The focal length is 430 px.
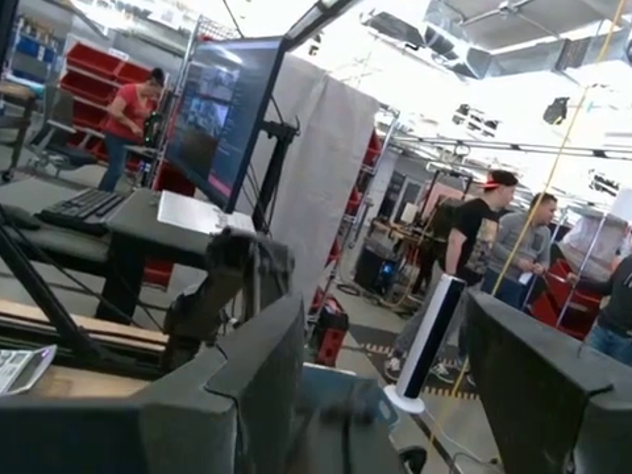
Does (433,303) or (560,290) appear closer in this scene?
(433,303)

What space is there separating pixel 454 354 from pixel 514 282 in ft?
2.949

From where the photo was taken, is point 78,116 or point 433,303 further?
point 78,116

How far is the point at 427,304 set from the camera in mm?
2941

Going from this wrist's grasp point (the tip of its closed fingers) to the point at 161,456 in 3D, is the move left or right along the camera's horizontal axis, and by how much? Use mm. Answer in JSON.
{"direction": "left", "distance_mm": 33}

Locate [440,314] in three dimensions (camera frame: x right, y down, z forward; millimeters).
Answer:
(814, 502, 2723)

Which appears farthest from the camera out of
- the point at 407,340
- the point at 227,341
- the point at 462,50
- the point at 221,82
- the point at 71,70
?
the point at 71,70

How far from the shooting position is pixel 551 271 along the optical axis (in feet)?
12.412

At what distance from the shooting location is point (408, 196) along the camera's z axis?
5551 mm

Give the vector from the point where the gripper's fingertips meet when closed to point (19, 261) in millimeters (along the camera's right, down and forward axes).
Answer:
(-445, 16, 528)

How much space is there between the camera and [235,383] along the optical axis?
0.210ft

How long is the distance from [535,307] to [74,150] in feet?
15.719

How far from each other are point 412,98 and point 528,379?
16.936 ft

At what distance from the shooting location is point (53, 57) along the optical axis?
467.1 centimetres

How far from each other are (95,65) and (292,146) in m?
3.515

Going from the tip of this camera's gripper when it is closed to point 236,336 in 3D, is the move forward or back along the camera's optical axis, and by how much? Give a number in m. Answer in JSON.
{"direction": "back", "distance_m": 0.029}

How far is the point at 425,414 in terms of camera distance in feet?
9.213

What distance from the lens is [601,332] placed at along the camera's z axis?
9.669 feet

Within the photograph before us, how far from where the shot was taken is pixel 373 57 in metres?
4.620

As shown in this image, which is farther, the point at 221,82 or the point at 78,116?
the point at 78,116

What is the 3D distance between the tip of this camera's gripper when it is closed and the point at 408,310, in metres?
5.099

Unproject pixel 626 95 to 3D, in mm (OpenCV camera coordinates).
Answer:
(2835, -1296, 3686)

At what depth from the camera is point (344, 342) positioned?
3.493m

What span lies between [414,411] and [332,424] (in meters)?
2.799

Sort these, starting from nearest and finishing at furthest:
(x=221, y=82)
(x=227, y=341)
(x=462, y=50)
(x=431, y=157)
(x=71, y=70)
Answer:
(x=227, y=341)
(x=221, y=82)
(x=462, y=50)
(x=71, y=70)
(x=431, y=157)

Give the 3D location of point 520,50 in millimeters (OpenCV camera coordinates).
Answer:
(1942, -1767, 3897)

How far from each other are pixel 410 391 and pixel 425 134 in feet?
11.016
